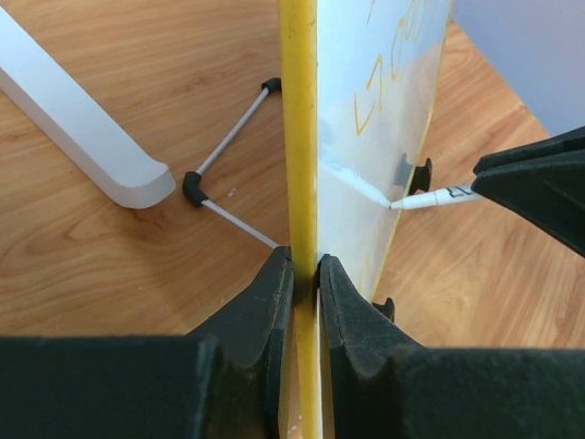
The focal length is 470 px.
Suppose two copies of the white marker seen at (452, 194) slid sideways at the same speed in opposite directions. Which way, right or left, is the one that exits the photo last going?
left
With the camera held level facing north, which way from centre lies the white marker seen at (452, 194), west or east?
east
